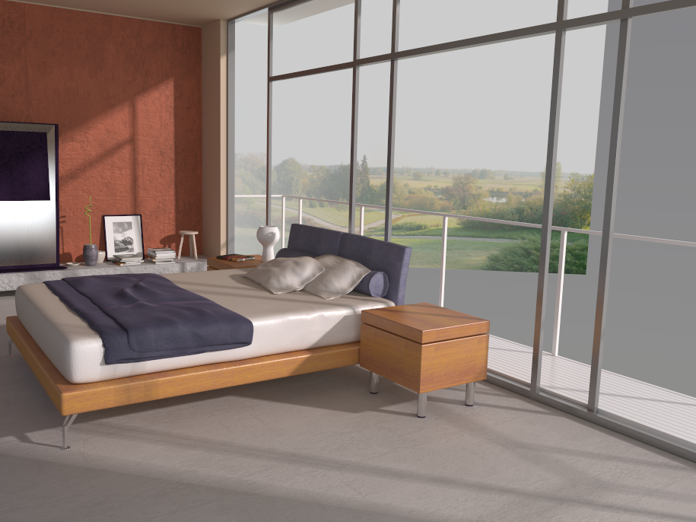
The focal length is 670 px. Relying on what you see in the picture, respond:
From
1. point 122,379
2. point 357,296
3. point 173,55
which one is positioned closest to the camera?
point 122,379

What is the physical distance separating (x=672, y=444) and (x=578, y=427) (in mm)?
532

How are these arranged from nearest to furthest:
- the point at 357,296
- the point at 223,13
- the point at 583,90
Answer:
the point at 357,296 < the point at 223,13 < the point at 583,90

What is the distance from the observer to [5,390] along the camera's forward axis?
4.39 metres

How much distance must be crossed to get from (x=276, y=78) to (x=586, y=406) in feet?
15.5

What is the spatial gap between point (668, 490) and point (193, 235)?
638cm

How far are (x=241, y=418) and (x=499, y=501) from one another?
163 centimetres

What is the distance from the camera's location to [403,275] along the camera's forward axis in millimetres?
4880

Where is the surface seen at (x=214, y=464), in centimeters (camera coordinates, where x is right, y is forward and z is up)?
(-68, 342, -103)

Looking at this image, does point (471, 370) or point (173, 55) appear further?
point (173, 55)

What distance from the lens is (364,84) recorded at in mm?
24450

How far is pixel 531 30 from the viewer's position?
433cm

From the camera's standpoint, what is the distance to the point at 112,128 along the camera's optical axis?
8.02 m

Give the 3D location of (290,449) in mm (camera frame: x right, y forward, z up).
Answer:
(-311, 3625, -1013)

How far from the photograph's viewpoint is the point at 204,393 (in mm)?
4455

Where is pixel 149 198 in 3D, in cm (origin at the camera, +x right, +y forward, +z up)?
(-247, 838, 78)

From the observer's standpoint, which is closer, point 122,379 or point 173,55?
point 122,379

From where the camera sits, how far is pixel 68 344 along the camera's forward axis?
3.60 metres

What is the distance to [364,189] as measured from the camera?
82.0 feet

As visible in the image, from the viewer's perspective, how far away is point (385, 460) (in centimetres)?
352

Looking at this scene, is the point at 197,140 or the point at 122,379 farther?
the point at 197,140

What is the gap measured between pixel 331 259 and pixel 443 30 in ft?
67.9

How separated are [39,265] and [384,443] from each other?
5142 millimetres
